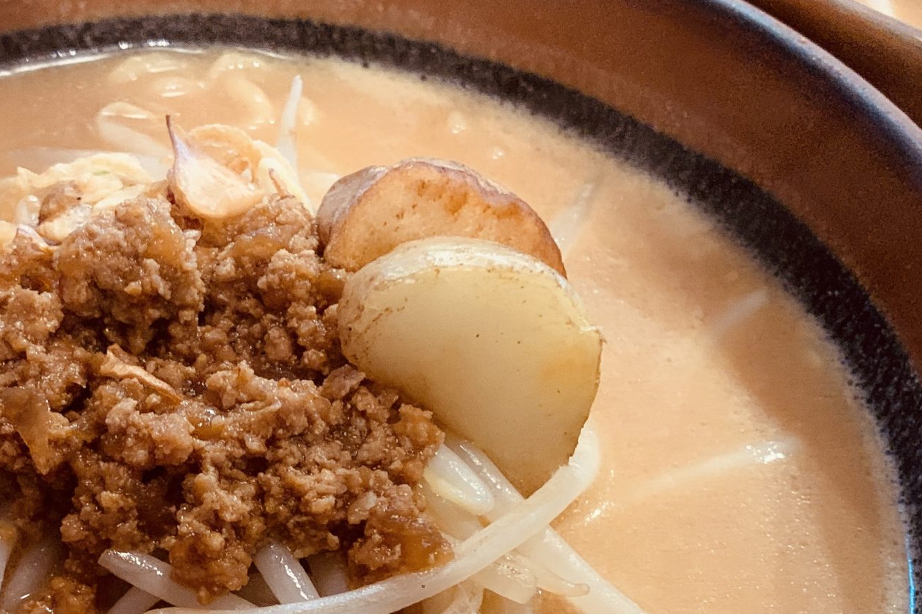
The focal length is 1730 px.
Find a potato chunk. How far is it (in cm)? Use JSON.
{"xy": [426, 213], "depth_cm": 23.4}
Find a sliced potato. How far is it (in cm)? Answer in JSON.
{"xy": [479, 347], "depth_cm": 22.5}
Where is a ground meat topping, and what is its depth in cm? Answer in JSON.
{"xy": [158, 400], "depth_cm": 22.7}
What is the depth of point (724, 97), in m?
0.279
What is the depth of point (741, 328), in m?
0.275
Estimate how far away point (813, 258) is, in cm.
27.2
